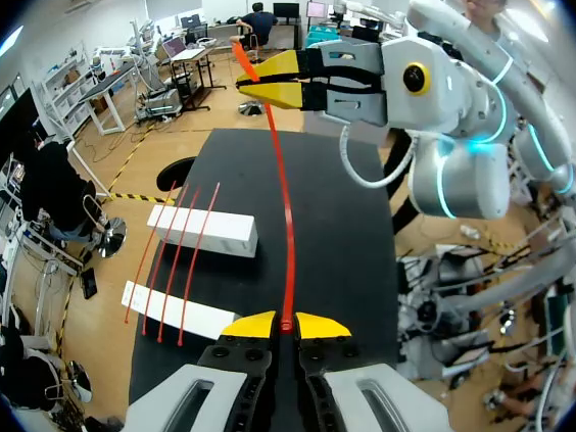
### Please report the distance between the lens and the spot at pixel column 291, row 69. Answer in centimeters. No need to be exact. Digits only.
14

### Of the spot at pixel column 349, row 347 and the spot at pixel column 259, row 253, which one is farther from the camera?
spot at pixel column 259, row 253

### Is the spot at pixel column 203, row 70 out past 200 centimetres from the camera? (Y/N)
Y.

